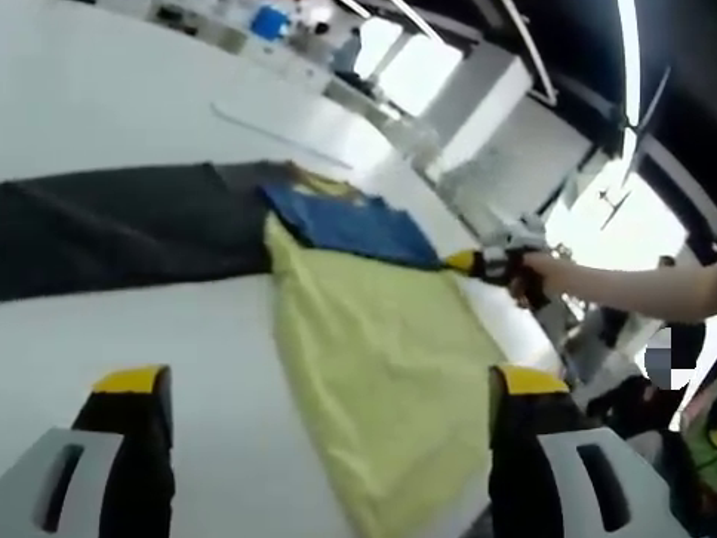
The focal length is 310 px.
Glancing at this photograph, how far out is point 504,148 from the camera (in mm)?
4257

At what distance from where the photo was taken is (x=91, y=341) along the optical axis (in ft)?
0.383

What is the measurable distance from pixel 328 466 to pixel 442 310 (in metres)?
0.278

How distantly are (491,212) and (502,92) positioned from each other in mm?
2563

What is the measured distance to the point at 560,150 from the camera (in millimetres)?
3712

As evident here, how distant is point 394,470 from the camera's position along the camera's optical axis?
0.187 m

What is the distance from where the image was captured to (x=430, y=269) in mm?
462

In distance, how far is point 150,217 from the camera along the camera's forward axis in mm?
193

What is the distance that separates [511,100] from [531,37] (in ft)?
3.994

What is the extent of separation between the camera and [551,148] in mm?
3803

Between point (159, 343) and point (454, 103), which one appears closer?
point (159, 343)

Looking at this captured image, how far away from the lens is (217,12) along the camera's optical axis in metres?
1.489

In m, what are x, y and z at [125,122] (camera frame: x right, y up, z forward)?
(-0.247, 0.152, 0.241)

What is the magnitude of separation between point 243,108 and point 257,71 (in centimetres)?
41.7

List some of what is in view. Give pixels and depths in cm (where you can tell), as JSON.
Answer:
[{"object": "dark grey garment", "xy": [65, 237], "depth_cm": 13.1}, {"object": "white table", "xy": [34, 111]}, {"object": "yellow garment", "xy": [382, 365], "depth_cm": 25.6}]

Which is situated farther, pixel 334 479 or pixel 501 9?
pixel 501 9

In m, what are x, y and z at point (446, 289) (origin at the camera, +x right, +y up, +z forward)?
(0.133, -0.032, 0.462)

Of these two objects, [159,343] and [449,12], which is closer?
[159,343]
